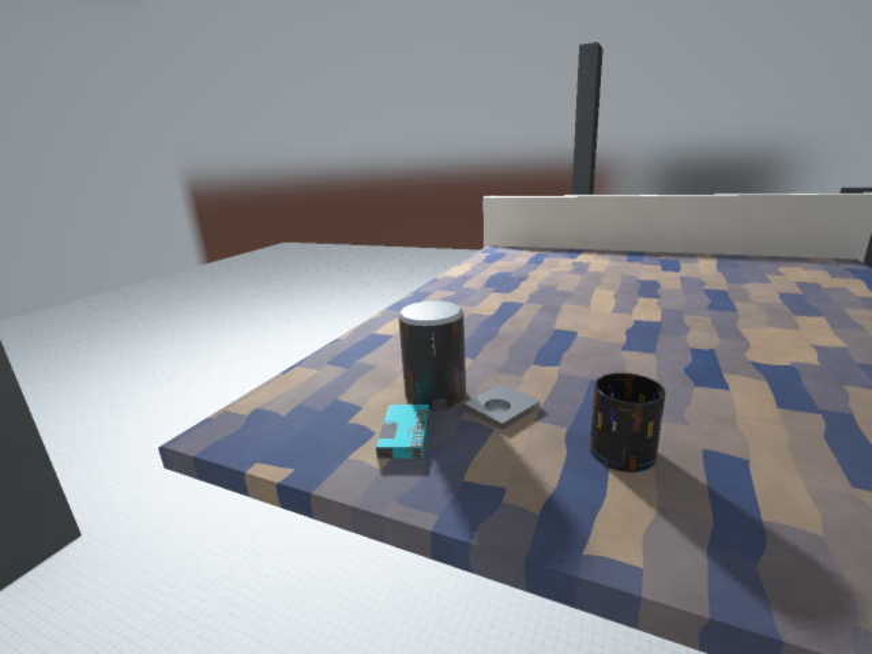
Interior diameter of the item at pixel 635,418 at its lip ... 5.5 cm
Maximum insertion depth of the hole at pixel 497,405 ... 0.6 cm
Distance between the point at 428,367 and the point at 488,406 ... 8.5 cm
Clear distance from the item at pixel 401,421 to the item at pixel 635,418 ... 16.1 cm
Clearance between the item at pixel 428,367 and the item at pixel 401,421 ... 0.5 cm
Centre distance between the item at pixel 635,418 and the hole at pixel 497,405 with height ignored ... 13.6 cm
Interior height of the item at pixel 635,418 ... 6.5 cm
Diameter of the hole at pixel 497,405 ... 3.0 cm
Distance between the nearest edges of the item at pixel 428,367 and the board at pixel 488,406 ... 0.9 cm
